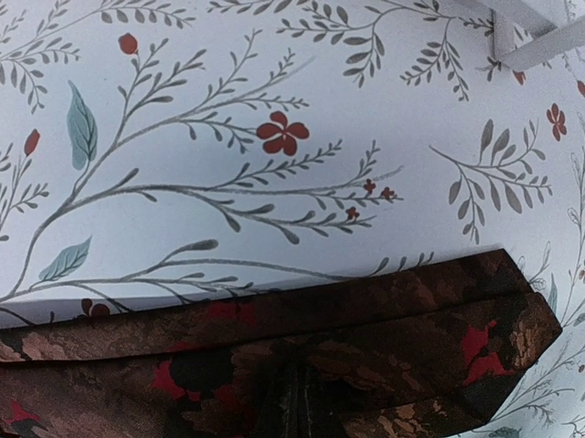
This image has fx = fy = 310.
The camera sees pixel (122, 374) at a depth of 83 mm.
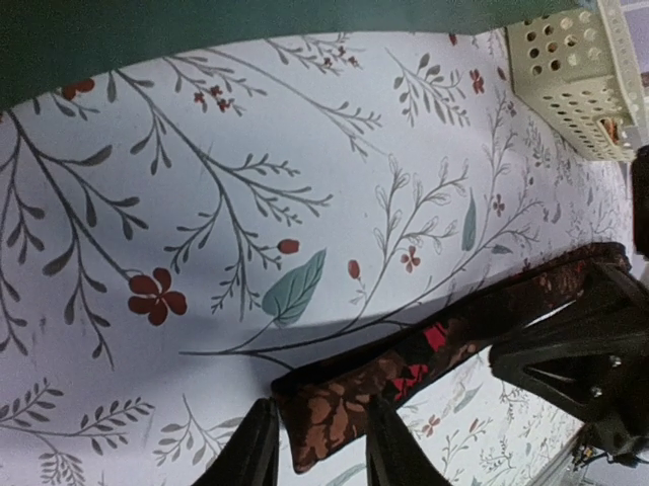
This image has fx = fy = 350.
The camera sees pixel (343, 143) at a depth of 134 mm.
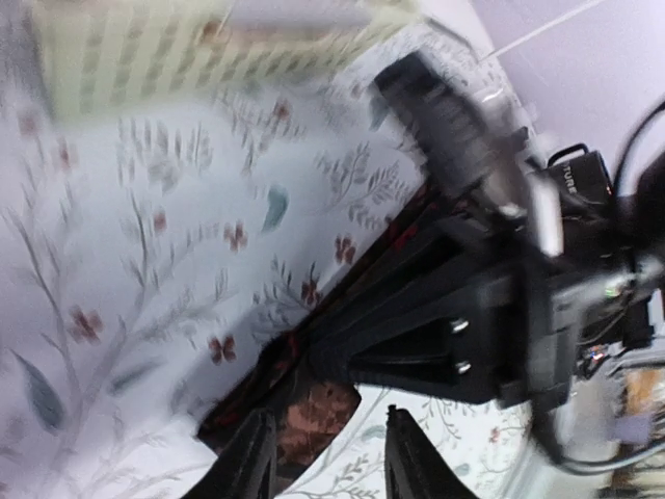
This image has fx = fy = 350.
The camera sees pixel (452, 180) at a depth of 119 mm.
